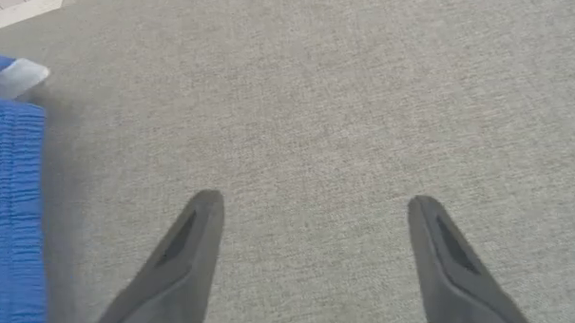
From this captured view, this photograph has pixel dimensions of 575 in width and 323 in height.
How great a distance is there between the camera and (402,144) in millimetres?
197

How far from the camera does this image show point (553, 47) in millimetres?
207

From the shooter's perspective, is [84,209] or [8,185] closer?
[8,185]

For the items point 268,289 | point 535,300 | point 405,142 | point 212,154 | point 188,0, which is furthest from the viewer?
point 188,0

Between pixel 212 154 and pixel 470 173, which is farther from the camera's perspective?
pixel 212 154

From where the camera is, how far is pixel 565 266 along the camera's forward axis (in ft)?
0.51

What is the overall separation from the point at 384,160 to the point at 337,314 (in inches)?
2.60

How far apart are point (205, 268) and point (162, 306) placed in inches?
0.60

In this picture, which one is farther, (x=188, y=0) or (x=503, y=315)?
(x=188, y=0)

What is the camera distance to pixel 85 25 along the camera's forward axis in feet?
1.09

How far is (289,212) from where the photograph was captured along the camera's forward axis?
0.19 metres

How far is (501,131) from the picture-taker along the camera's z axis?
0.19 metres

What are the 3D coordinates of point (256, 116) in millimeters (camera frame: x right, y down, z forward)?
(-14, -22, 227)

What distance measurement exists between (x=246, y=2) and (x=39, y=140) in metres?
0.15

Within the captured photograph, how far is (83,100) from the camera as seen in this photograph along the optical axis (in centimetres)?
27.3

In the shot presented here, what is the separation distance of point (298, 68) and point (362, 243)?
103mm

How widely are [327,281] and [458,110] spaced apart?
3.64 inches

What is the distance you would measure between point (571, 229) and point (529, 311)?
34 millimetres

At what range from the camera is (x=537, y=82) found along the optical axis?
7.83 inches

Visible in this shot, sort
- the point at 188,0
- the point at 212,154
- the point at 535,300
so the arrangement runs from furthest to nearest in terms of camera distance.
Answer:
the point at 188,0
the point at 212,154
the point at 535,300

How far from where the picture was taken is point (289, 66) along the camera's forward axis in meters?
0.24

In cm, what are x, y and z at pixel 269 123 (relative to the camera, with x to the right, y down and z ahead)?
(-0.8, -1.8, 22.2)

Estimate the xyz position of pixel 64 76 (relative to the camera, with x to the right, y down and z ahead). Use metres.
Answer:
(-0.138, -0.053, 0.294)
